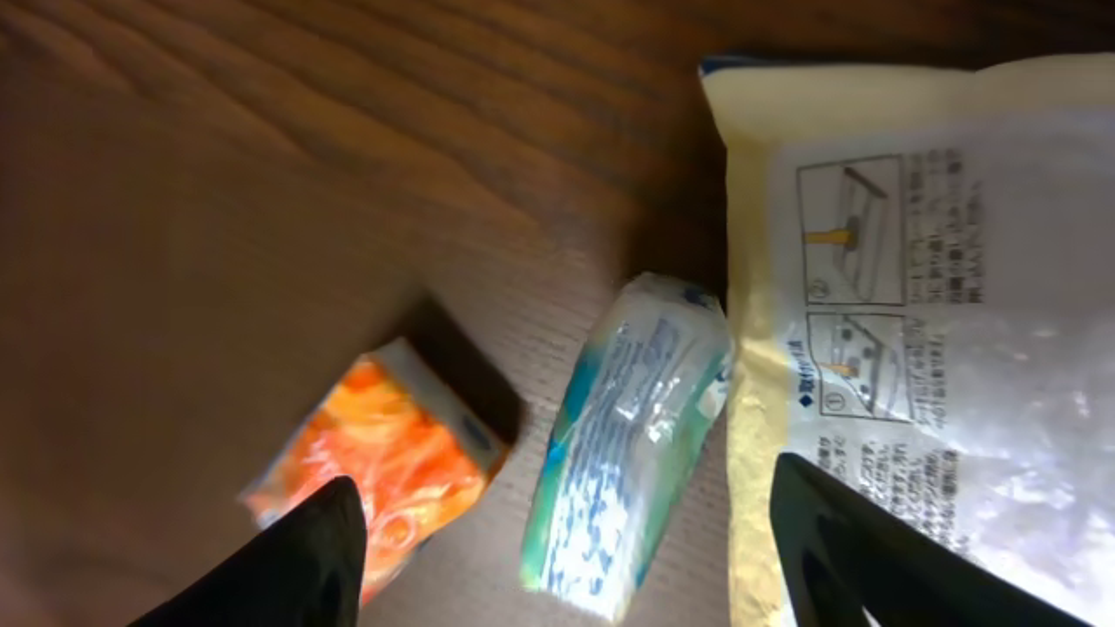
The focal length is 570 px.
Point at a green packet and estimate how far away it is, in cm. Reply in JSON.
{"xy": [629, 443], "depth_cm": 11.7}
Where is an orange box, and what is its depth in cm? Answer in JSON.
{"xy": [377, 457], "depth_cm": 15.7}
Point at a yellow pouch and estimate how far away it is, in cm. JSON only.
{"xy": [922, 314], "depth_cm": 11.1}
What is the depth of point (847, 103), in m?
0.116
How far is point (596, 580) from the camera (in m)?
0.122
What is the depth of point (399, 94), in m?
0.174
